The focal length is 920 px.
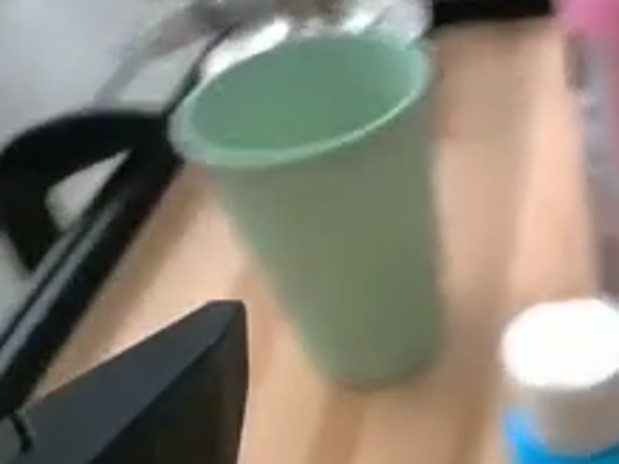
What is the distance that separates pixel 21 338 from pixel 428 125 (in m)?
0.196

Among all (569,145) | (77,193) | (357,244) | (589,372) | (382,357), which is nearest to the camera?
(589,372)

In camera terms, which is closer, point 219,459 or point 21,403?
point 219,459

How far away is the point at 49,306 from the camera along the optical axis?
399mm

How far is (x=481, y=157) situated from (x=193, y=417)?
0.360 metres

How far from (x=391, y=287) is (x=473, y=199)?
0.380 feet

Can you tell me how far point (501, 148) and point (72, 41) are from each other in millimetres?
2998

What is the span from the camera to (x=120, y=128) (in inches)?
18.72

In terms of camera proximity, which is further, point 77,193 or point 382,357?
point 77,193

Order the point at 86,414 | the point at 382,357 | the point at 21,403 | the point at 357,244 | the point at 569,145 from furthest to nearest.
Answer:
the point at 569,145 → the point at 21,403 → the point at 382,357 → the point at 357,244 → the point at 86,414

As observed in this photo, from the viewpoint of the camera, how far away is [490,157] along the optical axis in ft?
1.407

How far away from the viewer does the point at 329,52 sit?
322mm

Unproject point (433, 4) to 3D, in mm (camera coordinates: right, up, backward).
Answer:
(77, 140, -554)

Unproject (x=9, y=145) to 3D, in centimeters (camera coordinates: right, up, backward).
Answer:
(-14.5, 4.3, -46.7)

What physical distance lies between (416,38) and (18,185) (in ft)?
0.706

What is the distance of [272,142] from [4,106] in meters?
2.768

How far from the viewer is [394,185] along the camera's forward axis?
279mm

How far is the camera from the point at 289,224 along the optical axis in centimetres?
28.0

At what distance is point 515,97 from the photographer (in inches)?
18.37

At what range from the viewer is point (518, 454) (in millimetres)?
196

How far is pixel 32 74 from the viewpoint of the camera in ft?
10.086

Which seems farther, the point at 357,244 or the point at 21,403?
the point at 21,403

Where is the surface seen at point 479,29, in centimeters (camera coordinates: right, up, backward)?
(10.3, 12.1, -54.0)
